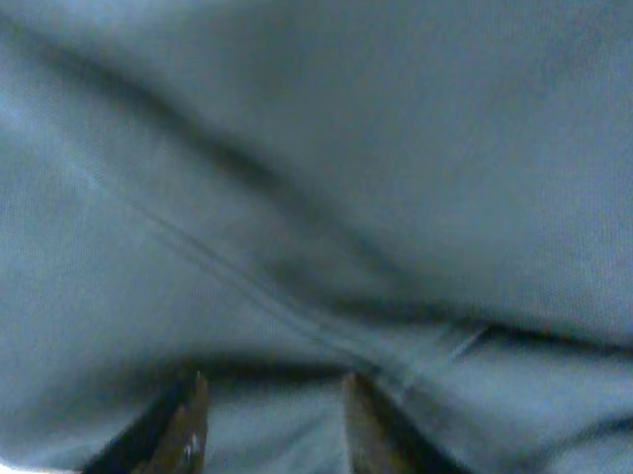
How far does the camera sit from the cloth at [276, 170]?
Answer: 4.9 in
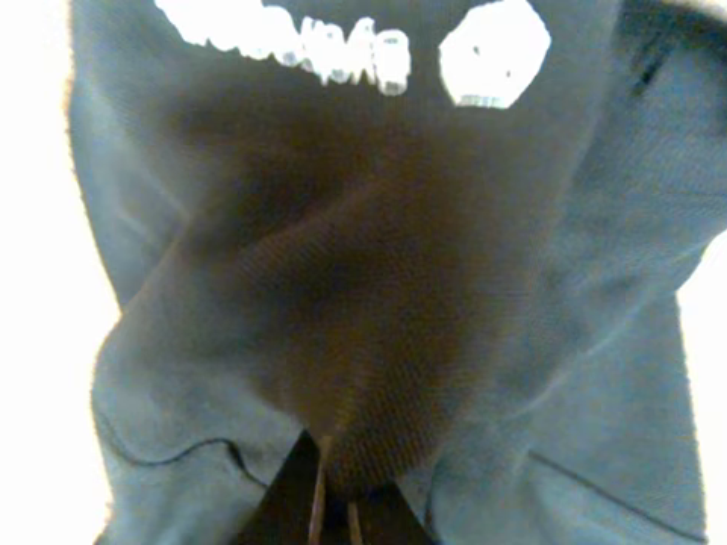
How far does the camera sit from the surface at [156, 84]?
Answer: 5.1 in
